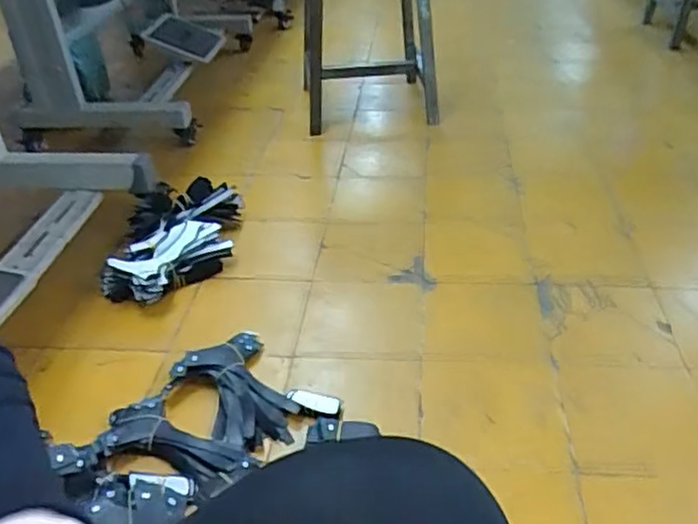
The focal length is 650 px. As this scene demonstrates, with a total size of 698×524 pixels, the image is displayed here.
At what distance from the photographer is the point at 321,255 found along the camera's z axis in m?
1.176

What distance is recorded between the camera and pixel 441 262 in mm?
1122

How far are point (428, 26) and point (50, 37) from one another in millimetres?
804

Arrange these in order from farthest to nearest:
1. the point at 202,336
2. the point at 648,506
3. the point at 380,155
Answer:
1. the point at 380,155
2. the point at 202,336
3. the point at 648,506

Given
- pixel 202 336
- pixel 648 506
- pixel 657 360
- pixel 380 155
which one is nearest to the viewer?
pixel 648 506

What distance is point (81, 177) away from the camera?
4.123 feet

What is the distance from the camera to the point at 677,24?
1786 millimetres

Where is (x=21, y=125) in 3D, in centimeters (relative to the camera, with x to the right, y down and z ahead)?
(-75.2, -31.2, 154.9)

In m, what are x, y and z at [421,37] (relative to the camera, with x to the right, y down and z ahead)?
(0.172, -0.532, 1.549)

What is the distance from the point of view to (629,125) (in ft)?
4.550

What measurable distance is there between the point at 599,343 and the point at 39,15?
1290 millimetres

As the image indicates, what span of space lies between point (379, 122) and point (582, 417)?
91.9cm

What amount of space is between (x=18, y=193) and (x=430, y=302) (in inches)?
31.69

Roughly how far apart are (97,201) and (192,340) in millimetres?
394

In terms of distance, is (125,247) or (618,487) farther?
(125,247)

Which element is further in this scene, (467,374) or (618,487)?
(467,374)

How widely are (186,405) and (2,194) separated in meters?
0.647

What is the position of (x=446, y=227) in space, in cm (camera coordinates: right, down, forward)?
(17.9, -6.4, 118.7)

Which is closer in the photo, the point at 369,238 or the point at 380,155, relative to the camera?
the point at 369,238

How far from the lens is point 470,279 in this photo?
1.096 meters

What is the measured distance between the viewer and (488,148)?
4.726 ft

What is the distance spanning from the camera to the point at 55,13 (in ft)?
4.586

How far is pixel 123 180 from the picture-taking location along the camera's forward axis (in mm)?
1252
